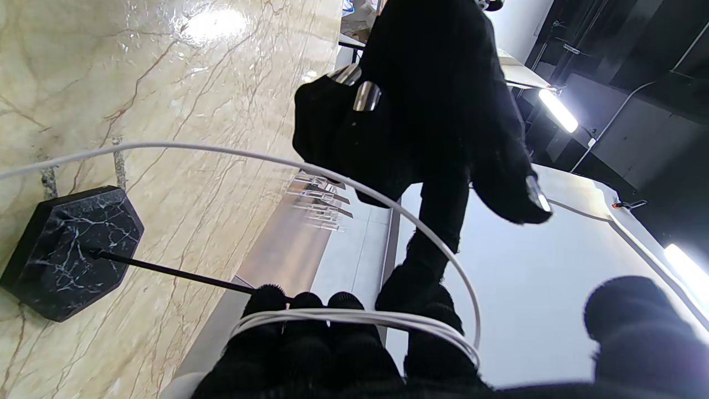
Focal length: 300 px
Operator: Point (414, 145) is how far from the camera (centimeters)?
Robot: About 15.5 cm from the camera.
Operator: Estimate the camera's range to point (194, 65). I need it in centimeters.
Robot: 29.6 cm.
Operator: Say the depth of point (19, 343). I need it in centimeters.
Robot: Roughly 19.4 cm from the viewpoint.
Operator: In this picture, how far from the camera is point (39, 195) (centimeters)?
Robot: That's 18.4 cm.
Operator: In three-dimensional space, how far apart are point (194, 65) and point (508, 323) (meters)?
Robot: It's about 0.767 m.
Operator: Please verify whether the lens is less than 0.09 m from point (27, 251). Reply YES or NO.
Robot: NO.
